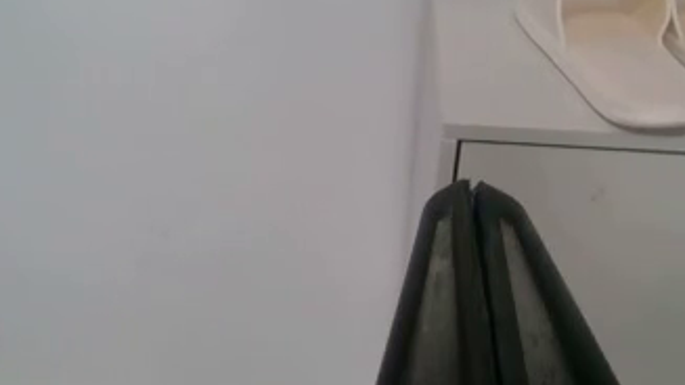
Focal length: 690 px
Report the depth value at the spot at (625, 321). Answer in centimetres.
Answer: 36 centimetres
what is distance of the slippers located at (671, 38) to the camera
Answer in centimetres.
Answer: 35 centimetres
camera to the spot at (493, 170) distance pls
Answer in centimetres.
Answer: 30 centimetres
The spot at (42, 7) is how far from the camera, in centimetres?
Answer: 52 centimetres
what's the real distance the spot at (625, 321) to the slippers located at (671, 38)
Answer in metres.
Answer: 0.15 metres
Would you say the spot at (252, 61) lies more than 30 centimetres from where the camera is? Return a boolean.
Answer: true
